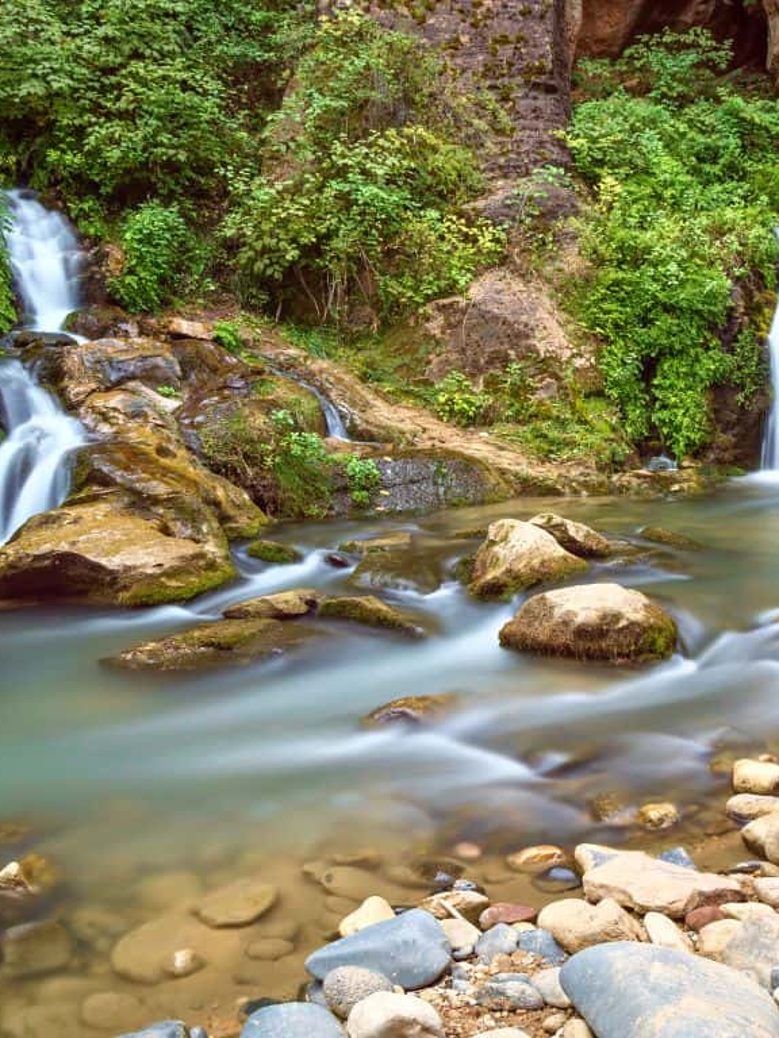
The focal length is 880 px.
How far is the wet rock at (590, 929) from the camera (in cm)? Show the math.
Opposite edges: (540, 928), (627, 912)
Physical size: about 22.8 cm
Size in the image = sqrt((627 - 540)^2 + (928 - 912)^2) = 88 px
Depth = focal length * physical size / size in the image = 880 * 22.8 / 88 = 228.0 cm
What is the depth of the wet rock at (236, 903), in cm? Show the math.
Opposite edges: (198, 919), (278, 889)
Physical size: about 25.2 cm
Size in the image = sqrt((278 - 198)^2 + (919 - 889)^2) = 85 px
Depth = focal length * physical size / size in the image = 880 * 25.2 / 85 = 260.9 cm
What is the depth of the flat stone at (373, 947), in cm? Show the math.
Opposite edges: (313, 978), (441, 927)
Physical size: about 33.9 cm
Size in the image = sqrt((441 - 313)^2 + (978 - 927)^2) = 138 px
Depth = focal length * physical size / size in the image = 880 * 33.9 / 138 = 216.2 cm
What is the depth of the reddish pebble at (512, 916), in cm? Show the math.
Opposite edges: (478, 920), (538, 910)
Physical size: about 16.7 cm
Size in the image = sqrt((538 - 478)^2 + (920 - 910)^2) = 61 px
Depth = focal length * physical size / size in the image = 880 * 16.7 / 61 = 240.9 cm
